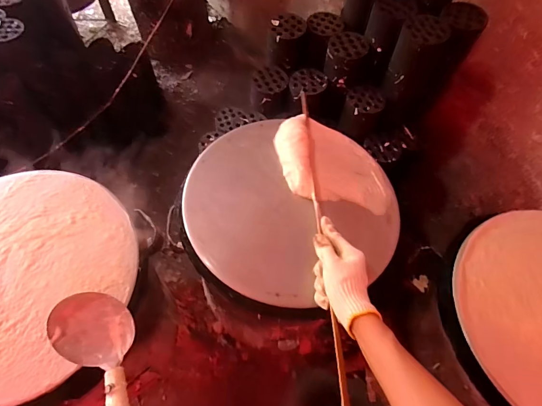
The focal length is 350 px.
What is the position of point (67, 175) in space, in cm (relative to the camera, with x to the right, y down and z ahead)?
(-37.5, -5.1, 62.5)

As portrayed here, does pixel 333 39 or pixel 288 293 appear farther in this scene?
pixel 333 39

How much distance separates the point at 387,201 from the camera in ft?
2.11

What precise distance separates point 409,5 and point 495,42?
0.34m

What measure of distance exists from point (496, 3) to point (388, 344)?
0.98m

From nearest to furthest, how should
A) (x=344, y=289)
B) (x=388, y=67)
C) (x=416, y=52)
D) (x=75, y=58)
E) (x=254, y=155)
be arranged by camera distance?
(x=344, y=289), (x=254, y=155), (x=416, y=52), (x=388, y=67), (x=75, y=58)

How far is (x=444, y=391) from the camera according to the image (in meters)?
0.36

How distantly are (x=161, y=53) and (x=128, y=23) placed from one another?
0.43 metres

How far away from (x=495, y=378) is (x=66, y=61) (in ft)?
4.40

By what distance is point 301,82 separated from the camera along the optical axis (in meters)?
0.93

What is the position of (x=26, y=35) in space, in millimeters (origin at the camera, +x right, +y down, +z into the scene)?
(-702, -479, 965)

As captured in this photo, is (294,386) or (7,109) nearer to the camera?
(7,109)

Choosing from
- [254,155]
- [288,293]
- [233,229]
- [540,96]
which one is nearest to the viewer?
[288,293]

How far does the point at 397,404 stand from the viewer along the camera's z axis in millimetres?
381

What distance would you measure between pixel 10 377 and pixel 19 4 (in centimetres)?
107.2

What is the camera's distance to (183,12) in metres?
1.69

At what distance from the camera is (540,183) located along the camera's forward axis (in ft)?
3.55

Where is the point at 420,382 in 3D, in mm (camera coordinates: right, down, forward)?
(153, 186, 372)

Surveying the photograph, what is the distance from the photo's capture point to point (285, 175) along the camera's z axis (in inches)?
25.01

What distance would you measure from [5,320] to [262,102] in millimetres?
730

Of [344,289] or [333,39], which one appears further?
[333,39]

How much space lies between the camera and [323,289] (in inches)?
19.28

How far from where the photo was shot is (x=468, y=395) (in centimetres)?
58.5
